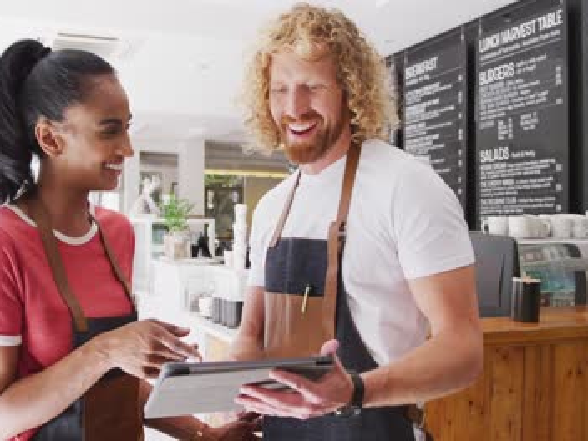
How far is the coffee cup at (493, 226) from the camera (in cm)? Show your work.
Edges: (481, 225), (509, 225)
Physical size ~ 14.4 cm
Apparent size = 509 - 481 = 28 px
Focal length ~ 620 px
Depth = focal length * physical size / apparent size = 620 * 14.4 / 28 = 318.9 cm
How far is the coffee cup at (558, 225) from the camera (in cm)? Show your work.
Edges: (542, 225), (573, 225)
Physical size ~ 15.2 cm
Apparent size = 573 - 542 = 31 px
Depth = focal length * physical size / apparent size = 620 * 15.2 / 31 = 304.0 cm
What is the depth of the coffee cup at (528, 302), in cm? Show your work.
Edges: (527, 276), (525, 323)
Physical size ~ 16.2 cm
Apparent size = sqrt((527 - 525)**2 + (323 - 276)**2) = 47 px
Depth = focal length * physical size / apparent size = 620 * 16.2 / 47 = 213.7 cm
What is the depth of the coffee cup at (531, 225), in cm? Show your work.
Edges: (508, 226), (549, 226)
Physical size ~ 20.1 cm
Apparent size = 549 - 508 = 41 px
Depth = focal length * physical size / apparent size = 620 * 20.1 / 41 = 304.0 cm
